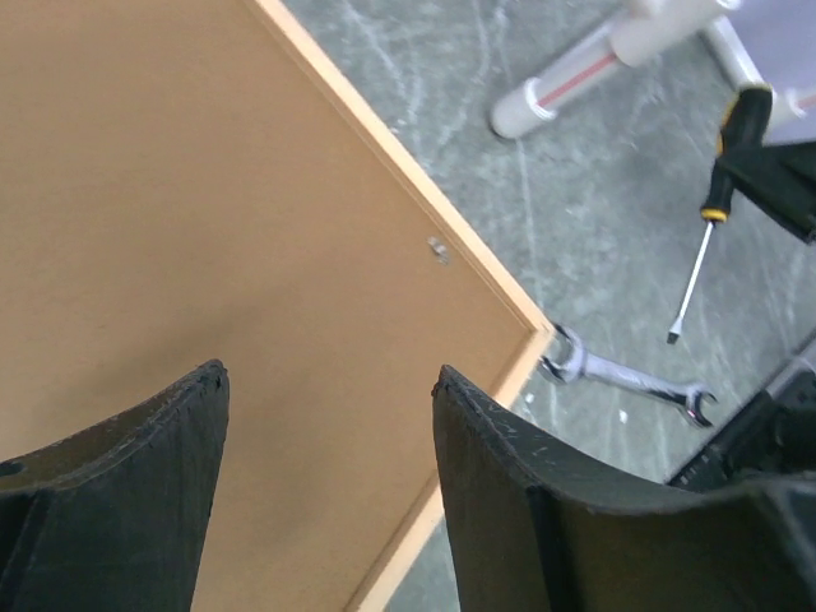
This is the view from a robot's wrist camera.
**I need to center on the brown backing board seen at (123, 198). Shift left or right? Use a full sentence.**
From the hand's current position, the brown backing board is to the left.

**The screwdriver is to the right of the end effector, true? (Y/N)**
Y

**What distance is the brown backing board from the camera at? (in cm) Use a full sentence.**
From the lens, the brown backing board is about 30.3cm away.

